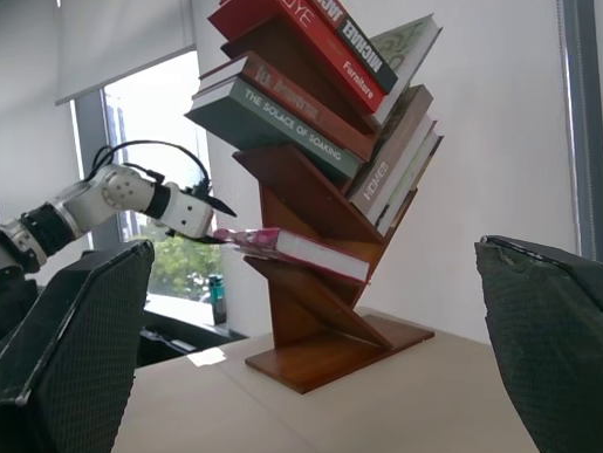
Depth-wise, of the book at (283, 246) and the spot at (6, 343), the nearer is the spot at (6, 343).
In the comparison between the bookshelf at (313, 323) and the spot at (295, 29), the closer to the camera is the spot at (295, 29).
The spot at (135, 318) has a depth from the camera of 8.6 centimeters.
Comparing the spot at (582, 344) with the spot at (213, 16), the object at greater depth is the spot at (213, 16).
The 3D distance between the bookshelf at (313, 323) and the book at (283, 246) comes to 33.0 centimeters.
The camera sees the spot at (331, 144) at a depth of 57.4 centimeters.
